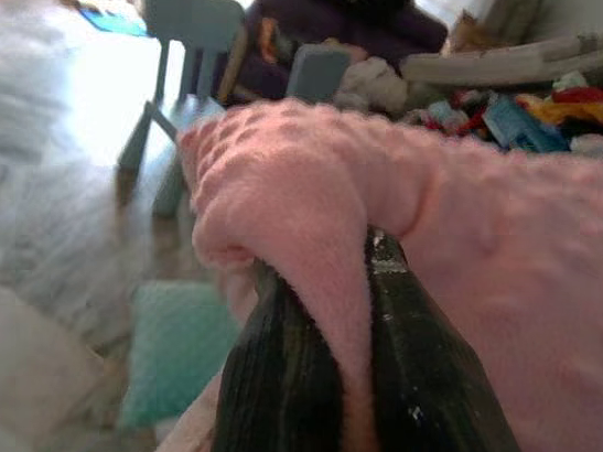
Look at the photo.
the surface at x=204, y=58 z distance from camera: 136.9 cm
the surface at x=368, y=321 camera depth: 6.5 cm
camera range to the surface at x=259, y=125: 11.6 cm
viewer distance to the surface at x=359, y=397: 6.1 cm
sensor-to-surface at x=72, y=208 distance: 117.9 cm
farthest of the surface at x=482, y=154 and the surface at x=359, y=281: The surface at x=482, y=154
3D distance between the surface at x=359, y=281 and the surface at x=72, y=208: 127.0 cm
